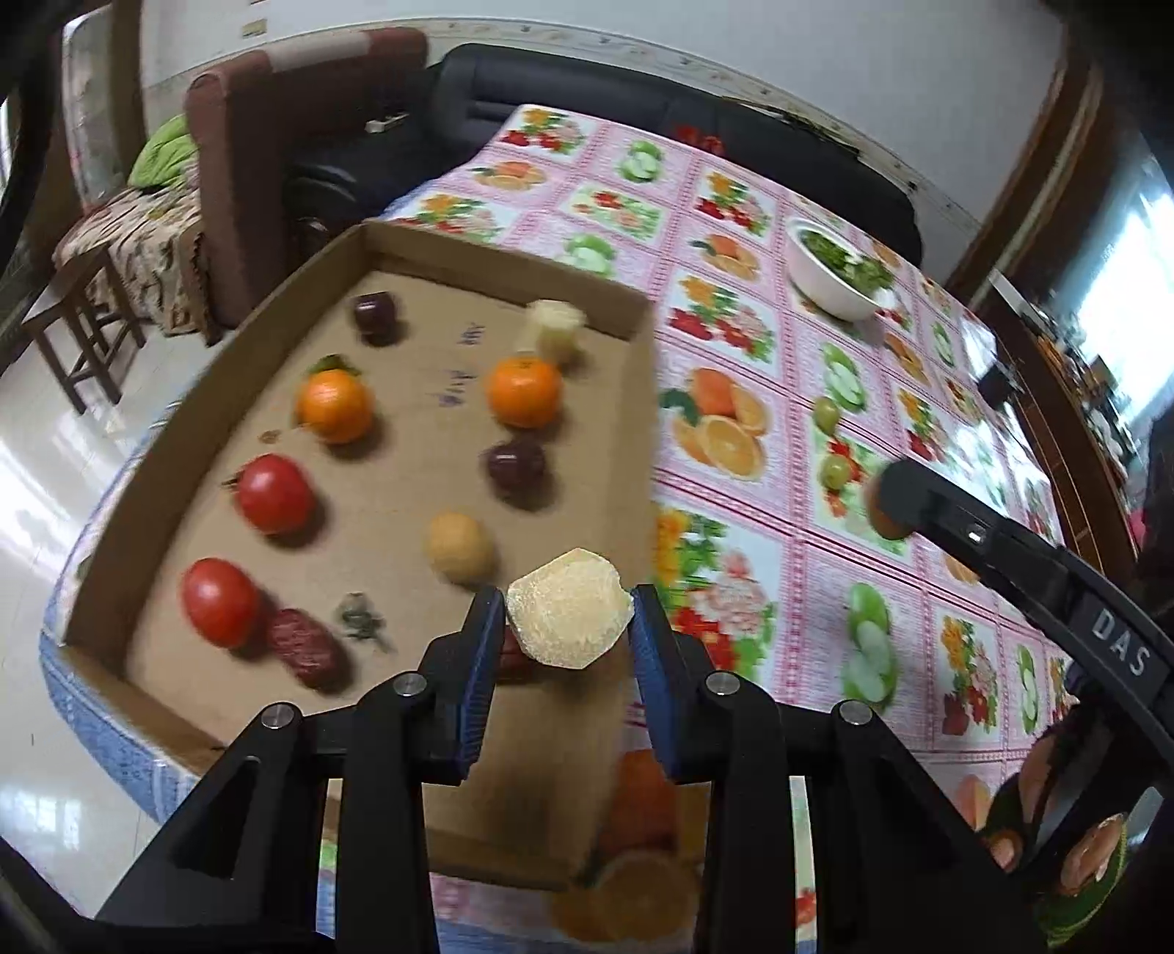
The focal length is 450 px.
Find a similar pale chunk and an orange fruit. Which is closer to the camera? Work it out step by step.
Similar pale chunk: pixel (572, 607), depth ~ 10.4 cm
Orange fruit: pixel (523, 389), depth ~ 20.3 cm
Depths: 10.4 < 20.3
Closer: similar pale chunk
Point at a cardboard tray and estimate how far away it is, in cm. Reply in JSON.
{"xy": [523, 820], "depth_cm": 12.9}
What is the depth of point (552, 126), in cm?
43.2
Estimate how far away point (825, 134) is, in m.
1.05
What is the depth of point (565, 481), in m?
0.21
